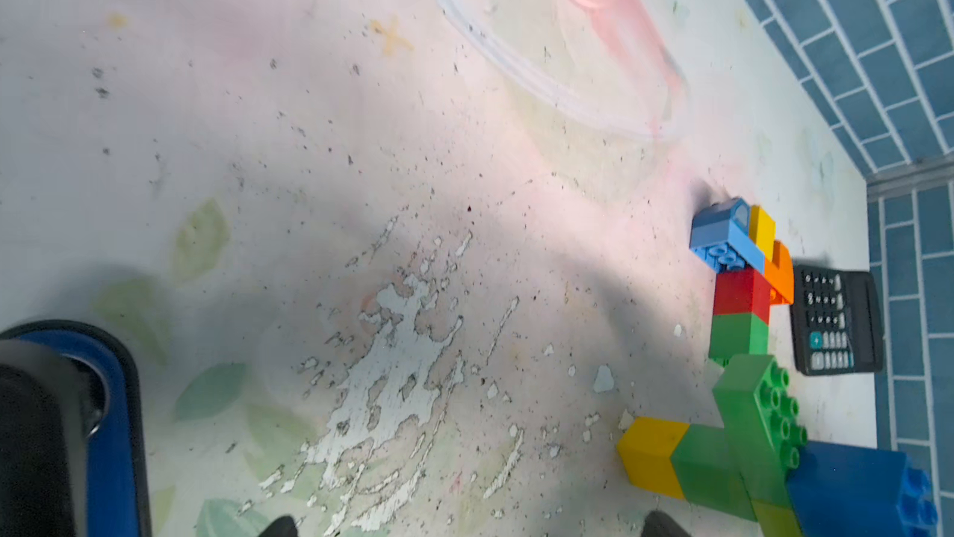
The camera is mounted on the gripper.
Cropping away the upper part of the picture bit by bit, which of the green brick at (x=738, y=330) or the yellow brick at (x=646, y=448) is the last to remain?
the yellow brick
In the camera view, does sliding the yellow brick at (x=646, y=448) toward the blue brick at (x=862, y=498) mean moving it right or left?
right
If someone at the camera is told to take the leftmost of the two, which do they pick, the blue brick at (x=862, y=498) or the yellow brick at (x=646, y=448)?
the yellow brick
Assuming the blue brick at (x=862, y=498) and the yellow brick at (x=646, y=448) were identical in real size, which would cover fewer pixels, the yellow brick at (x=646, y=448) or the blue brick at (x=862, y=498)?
the yellow brick
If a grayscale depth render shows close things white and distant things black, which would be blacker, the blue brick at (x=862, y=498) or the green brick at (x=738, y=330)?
the green brick
